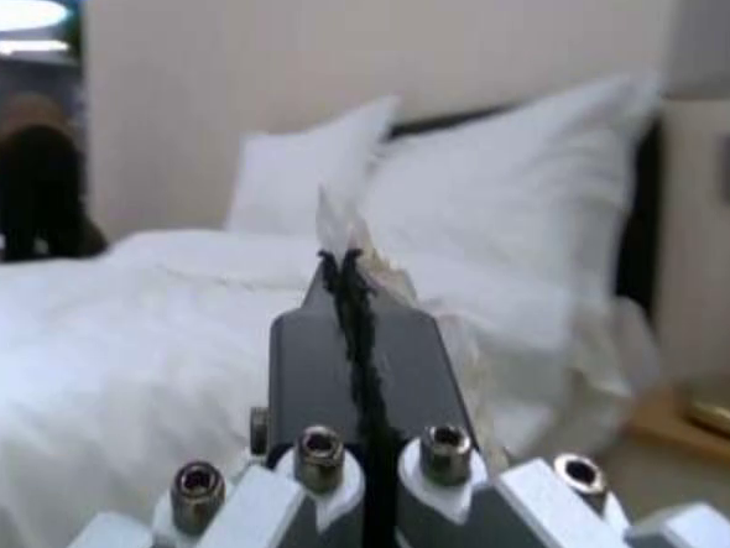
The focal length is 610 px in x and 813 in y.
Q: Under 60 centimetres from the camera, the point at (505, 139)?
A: no
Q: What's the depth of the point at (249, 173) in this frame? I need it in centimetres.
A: 216.0
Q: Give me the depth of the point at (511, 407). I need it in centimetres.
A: 82.3
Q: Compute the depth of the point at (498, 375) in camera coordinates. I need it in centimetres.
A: 82.6
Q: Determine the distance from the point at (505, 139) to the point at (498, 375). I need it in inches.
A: 24.9
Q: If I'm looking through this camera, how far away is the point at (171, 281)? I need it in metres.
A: 1.147
